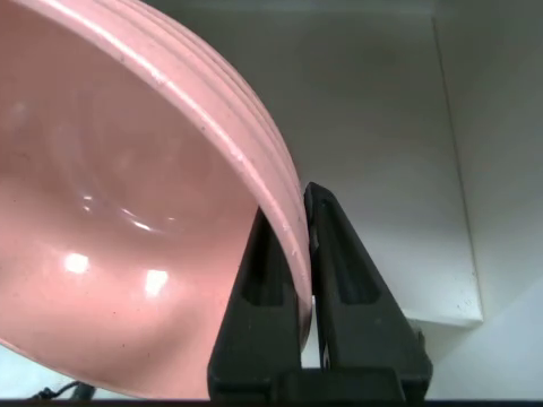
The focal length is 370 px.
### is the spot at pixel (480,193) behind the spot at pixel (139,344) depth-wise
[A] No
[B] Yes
B

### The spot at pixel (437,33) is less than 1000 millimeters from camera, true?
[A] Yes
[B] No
A

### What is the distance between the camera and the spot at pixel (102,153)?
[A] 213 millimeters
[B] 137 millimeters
B

